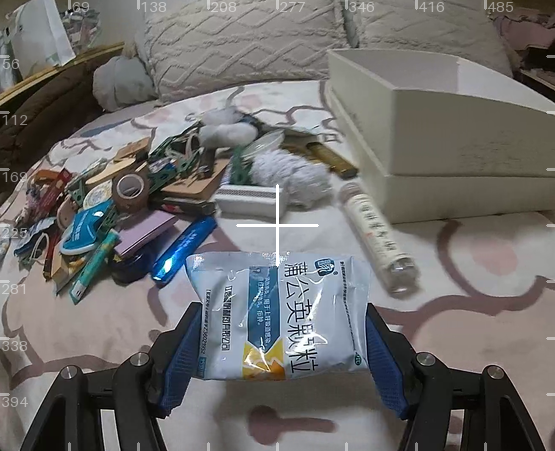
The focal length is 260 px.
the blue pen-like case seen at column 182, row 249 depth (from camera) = 0.21 meters
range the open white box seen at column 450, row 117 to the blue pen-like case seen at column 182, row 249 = 0.23 meters
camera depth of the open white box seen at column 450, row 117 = 0.14 meters
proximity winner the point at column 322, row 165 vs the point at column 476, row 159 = the point at column 476, row 159
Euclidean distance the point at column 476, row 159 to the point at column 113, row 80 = 1.07 meters
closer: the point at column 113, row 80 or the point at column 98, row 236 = the point at column 98, row 236
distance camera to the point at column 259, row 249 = 0.20 meters
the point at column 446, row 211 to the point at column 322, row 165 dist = 0.12 meters
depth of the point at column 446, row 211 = 0.20 meters
